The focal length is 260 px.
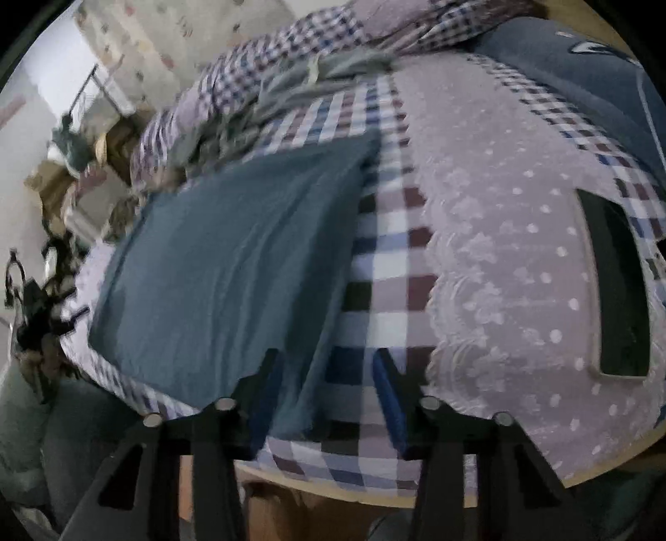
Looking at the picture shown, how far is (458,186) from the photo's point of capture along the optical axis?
0.644 ft

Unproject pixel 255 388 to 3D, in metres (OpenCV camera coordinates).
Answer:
(-0.027, 0.036, 0.086)

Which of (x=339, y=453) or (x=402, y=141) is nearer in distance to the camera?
(x=339, y=453)

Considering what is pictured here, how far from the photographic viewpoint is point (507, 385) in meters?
0.119

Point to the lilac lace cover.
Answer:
[500,250]

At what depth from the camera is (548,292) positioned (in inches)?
5.04

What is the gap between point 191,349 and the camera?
205mm

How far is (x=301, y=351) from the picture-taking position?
0.170 m

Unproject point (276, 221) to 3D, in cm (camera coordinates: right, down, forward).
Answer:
(-5.0, -6.3, 23.2)

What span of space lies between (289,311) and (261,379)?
87mm

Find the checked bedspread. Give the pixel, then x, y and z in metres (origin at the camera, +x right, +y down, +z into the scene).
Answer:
(383, 266), at (0.040, -0.016, 0.184)

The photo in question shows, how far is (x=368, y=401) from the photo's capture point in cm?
14.8

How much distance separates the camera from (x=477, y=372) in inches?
5.09

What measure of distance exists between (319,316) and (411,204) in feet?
0.407

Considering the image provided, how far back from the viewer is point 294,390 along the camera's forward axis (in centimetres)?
16.0

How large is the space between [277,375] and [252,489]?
0.714 metres

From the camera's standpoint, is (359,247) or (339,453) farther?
(359,247)

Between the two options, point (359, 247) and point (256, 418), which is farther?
point (359, 247)

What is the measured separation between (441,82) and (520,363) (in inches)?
21.21
